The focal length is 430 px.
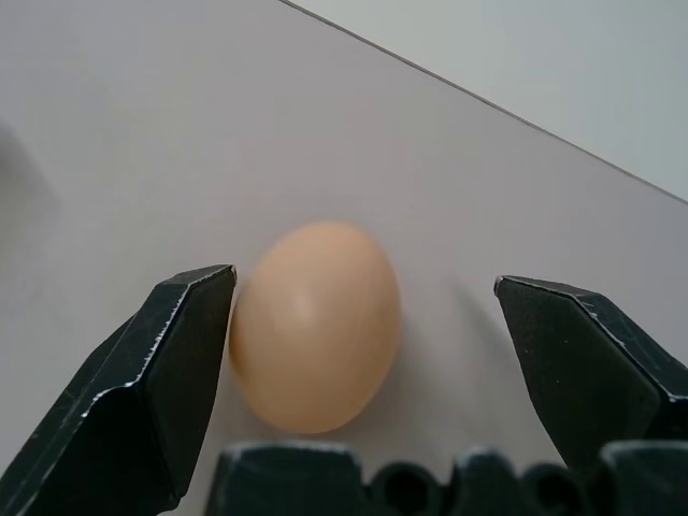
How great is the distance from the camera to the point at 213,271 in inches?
3.61

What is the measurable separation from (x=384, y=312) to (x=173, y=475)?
0.048 metres

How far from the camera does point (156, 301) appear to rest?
69 millimetres

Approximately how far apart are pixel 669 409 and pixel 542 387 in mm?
26

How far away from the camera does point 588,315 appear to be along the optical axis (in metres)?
0.068

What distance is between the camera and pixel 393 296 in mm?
93

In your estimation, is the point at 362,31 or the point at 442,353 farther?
the point at 362,31

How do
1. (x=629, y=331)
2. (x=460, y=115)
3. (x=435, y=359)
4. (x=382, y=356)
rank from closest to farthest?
(x=629, y=331), (x=382, y=356), (x=435, y=359), (x=460, y=115)

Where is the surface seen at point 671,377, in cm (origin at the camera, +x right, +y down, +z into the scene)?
(4.5, 1.6, 5.7)

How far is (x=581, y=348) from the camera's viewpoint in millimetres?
69

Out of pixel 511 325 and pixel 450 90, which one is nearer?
pixel 511 325

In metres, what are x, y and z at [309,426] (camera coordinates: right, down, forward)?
(-0.006, 0.034, 0.086)

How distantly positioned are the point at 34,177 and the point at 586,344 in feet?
0.441

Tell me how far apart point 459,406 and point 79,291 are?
0.102 m

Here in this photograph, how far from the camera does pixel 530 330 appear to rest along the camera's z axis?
8.7cm

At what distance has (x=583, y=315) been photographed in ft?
0.226

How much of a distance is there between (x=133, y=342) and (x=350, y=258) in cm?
4.5

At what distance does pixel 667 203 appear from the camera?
189 millimetres

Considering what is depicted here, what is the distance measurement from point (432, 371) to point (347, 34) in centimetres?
13.9

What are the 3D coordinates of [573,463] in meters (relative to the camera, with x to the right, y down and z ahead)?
(0.040, 0.035, 0.071)

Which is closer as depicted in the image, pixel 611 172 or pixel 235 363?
pixel 235 363

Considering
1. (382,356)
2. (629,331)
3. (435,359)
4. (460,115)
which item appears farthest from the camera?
(460,115)

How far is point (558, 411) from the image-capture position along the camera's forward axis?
0.076 meters
